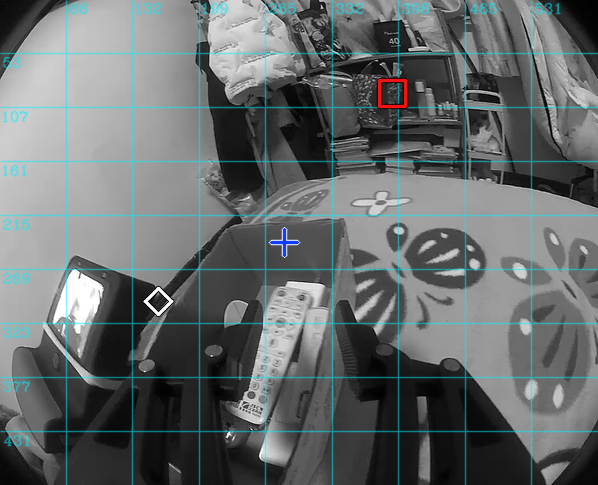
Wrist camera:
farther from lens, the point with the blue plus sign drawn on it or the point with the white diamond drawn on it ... The point with the white diamond drawn on it
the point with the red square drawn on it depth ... 74.0 cm
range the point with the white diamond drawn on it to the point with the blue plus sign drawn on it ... 107.2 cm
